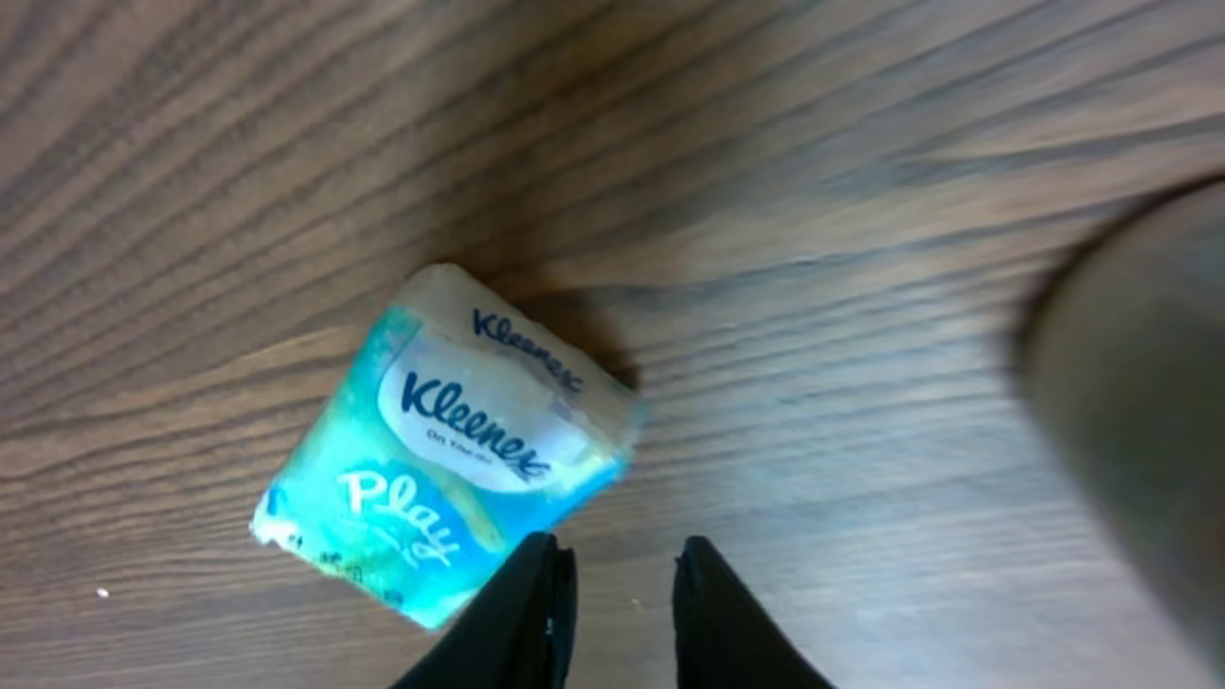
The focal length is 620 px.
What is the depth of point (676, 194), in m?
0.11
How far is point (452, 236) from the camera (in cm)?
12.3
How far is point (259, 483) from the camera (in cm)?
16.7
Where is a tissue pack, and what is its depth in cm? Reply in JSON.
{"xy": [450, 469], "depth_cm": 11.7}
